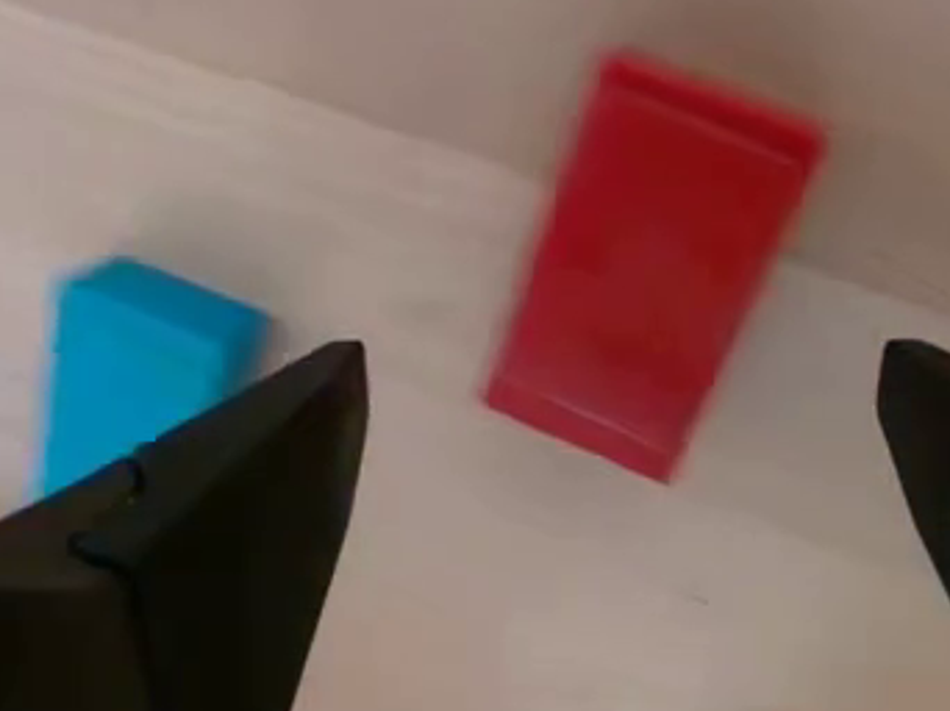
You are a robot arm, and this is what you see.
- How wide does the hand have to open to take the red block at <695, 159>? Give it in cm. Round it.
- 3 centimeters
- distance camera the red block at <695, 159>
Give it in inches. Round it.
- 5 inches
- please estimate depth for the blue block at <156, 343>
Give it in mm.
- 159 millimeters
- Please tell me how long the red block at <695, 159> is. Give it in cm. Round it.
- 6 centimeters
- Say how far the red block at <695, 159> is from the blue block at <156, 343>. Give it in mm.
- 100 millimeters
